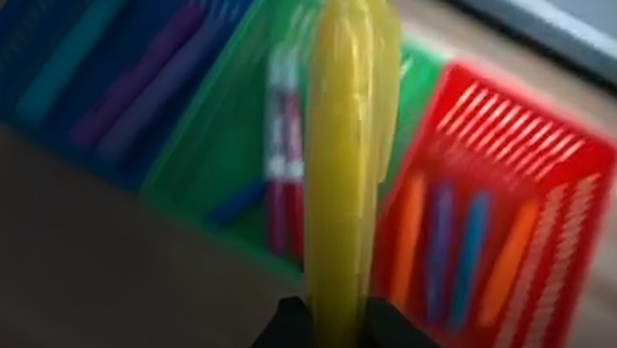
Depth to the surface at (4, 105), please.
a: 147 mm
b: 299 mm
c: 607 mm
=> b
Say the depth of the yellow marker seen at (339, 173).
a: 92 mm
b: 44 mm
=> a
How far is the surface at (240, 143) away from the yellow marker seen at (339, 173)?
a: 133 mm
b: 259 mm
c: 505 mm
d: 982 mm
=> b
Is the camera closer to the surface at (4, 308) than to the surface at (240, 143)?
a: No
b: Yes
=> b
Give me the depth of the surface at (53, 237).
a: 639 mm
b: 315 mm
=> b
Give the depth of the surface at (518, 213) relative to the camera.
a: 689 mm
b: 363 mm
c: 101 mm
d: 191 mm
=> b
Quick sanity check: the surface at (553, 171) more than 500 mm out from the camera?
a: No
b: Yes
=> a
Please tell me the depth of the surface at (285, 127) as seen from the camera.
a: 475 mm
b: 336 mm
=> b
